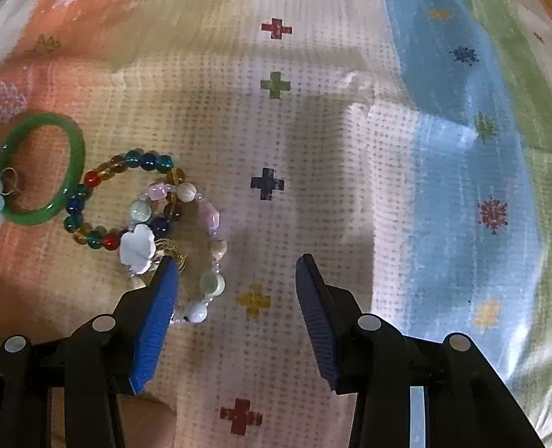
Ranking the surface at (265, 375) and the surface at (171, 24) by distance from the camera, which comes out farther?
Options: the surface at (171, 24) | the surface at (265, 375)
the surface at (171, 24)
How far does the camera sit from the surface at (506, 259)?
Options: 154 millimetres | 240 millimetres | 373 millimetres
154 millimetres
What distance separates the surface at (28, 71) from the camera?
Options: 640 millimetres | 306 millimetres | 70 millimetres | 146 millimetres
146 millimetres
ok so the surface at (300, 425) and the surface at (381, 199), which one is further away from the camera in this shot
Options: the surface at (300, 425) | the surface at (381, 199)
the surface at (381, 199)
Guess how far the surface at (216, 110) is from the lens.
Options: 232 millimetres | 341 millimetres | 158 millimetres
158 millimetres
